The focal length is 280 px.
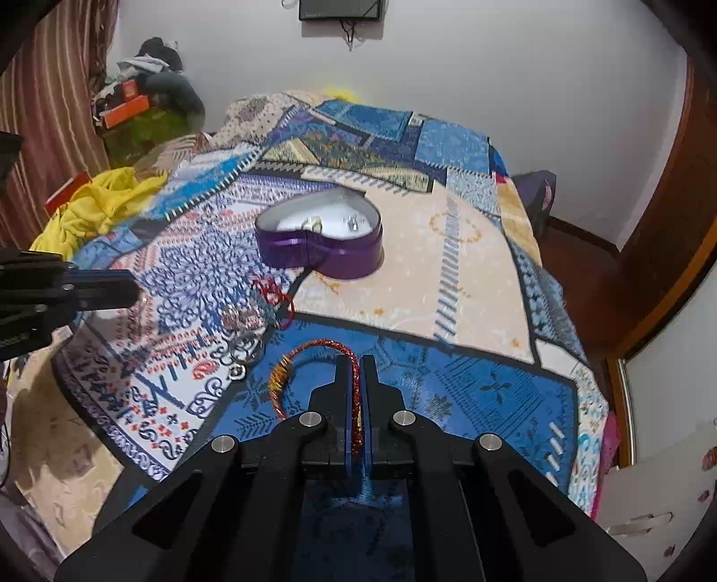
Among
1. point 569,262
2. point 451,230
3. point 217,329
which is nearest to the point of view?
point 217,329

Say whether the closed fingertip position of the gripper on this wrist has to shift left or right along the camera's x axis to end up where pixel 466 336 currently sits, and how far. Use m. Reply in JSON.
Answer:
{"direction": "right", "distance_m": 0.069}

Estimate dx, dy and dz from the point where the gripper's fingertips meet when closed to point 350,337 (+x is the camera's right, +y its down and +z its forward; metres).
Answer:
(0.000, -0.013, 0.027)

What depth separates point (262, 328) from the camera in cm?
16.8

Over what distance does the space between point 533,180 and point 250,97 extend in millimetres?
1277

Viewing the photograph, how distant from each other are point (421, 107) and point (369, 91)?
27.4cm

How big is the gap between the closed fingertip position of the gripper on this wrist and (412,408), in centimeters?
3.5

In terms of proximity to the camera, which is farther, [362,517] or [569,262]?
[569,262]

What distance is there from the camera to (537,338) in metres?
0.158

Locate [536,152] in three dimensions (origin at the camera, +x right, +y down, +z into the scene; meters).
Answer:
(1.014, -0.780, 1.093)

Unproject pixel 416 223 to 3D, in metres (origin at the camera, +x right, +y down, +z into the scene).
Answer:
(0.063, -0.069, 0.251)

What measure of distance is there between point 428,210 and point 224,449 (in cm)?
27.1

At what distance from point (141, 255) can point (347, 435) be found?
24.0 centimetres

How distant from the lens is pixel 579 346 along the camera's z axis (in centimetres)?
17.1

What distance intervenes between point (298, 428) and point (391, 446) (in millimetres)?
27

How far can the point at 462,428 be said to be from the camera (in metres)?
0.114

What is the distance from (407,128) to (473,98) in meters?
0.772

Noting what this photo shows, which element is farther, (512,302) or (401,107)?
(401,107)

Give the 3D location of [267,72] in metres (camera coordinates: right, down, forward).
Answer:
(-0.445, -1.221, 1.090)

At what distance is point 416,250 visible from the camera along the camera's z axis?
0.221m

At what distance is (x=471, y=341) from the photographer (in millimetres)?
151

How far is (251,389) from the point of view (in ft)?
0.449

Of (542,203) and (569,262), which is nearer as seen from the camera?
(542,203)

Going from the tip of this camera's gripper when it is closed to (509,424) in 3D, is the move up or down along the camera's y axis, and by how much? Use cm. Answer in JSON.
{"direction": "down", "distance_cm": 2.9}

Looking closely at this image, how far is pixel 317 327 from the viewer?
0.540 feet

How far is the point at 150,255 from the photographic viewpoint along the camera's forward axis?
0.204m

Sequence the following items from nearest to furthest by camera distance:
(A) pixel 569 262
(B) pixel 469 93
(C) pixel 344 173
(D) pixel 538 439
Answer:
1. (D) pixel 538 439
2. (C) pixel 344 173
3. (B) pixel 469 93
4. (A) pixel 569 262
